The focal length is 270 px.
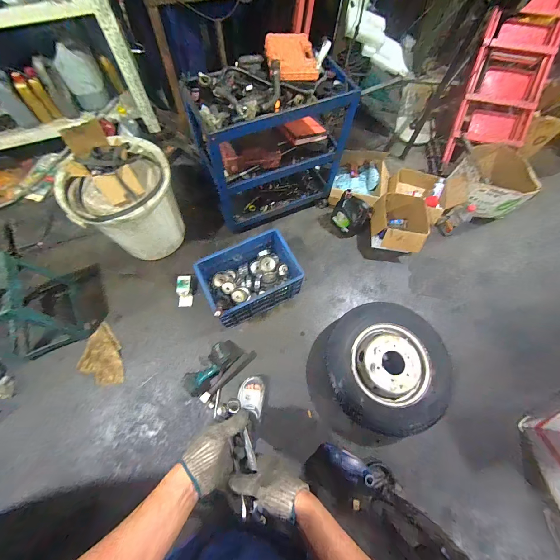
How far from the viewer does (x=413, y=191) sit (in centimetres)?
183.8

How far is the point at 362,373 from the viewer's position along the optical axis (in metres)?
1.33

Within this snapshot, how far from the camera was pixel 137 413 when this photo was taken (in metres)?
1.33

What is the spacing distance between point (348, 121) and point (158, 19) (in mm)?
1130

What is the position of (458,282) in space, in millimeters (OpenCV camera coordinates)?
(1165, 19, 1734)

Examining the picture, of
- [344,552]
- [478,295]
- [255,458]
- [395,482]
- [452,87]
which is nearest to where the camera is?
[344,552]

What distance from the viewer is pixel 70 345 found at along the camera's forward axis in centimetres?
145.0

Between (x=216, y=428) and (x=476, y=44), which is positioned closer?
(x=216, y=428)

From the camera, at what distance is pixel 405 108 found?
2193 millimetres

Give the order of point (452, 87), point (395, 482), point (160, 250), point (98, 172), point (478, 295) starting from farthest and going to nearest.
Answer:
point (452, 87), point (478, 295), point (160, 250), point (395, 482), point (98, 172)

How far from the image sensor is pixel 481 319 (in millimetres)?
1677

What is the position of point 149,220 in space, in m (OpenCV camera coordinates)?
(-0.628, -0.284, 1.279)

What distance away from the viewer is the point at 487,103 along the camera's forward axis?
2.07 m

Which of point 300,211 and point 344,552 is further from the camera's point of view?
point 300,211

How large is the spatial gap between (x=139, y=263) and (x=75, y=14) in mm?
1328

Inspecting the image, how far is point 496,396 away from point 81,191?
2.44 meters

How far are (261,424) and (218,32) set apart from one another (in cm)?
277.8

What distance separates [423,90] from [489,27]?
444 mm

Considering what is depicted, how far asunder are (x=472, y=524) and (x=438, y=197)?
5.942 ft

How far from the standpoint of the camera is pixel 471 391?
5.328 ft

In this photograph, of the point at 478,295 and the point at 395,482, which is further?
the point at 478,295

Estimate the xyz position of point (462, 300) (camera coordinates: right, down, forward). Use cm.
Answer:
(118.1, 13.1, 172.3)

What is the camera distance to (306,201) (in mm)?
1796
